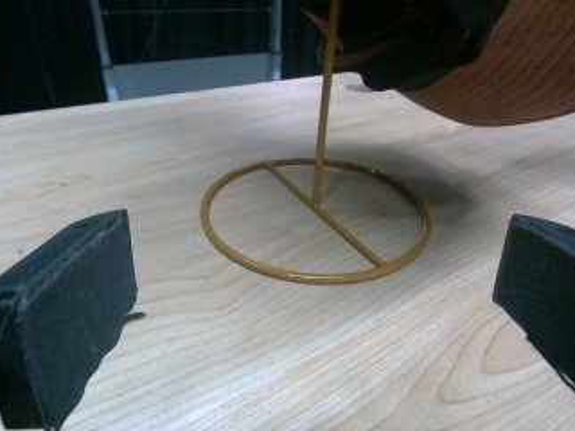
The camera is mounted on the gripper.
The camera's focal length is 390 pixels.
Between the spot at (336, 191) and the spot at (432, 383), how far is it in inches? Roughly is fine. Write numbers in words.
Answer: seven inches
What is the Euclidean distance between the spot at (207, 360) and the spot at (221, 158) in inches? Roughly is fine. Write numbers in words.
Answer: eight inches
Find the brim and give the pixel.
Answer: (545, 61)
